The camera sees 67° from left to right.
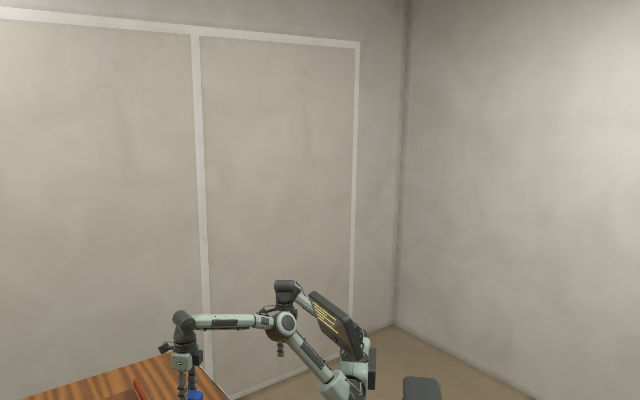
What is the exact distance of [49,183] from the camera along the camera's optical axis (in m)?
2.25

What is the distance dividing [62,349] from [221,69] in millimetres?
1671

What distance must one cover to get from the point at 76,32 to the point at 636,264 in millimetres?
3065

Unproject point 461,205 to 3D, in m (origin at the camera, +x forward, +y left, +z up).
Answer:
(3.462, -1.020, -0.040)

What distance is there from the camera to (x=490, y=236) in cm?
330.2

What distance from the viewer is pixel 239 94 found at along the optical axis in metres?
2.75

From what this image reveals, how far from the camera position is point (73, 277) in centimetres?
238.5

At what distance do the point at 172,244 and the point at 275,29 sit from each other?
57.13 inches

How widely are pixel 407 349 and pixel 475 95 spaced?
1.99 metres

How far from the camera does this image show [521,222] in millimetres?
3104

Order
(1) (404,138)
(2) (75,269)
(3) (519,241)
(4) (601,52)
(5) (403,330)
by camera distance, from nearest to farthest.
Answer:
1. (2) (75,269)
2. (4) (601,52)
3. (3) (519,241)
4. (1) (404,138)
5. (5) (403,330)

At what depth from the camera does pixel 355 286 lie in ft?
12.57

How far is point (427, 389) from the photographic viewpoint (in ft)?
6.05

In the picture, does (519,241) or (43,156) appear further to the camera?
(519,241)

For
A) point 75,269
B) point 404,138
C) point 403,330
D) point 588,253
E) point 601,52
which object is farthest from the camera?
point 403,330

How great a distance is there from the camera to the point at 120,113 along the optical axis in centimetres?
238.0

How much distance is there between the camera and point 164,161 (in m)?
2.56

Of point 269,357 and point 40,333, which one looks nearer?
point 40,333

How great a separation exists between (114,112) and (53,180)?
0.43 metres

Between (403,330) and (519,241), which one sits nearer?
(519,241)

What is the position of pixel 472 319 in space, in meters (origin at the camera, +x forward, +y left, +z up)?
(3.508, -1.114, -0.873)

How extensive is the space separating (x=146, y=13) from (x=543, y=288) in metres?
2.83

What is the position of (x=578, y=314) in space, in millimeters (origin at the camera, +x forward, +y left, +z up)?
(2882, -1551, -687)
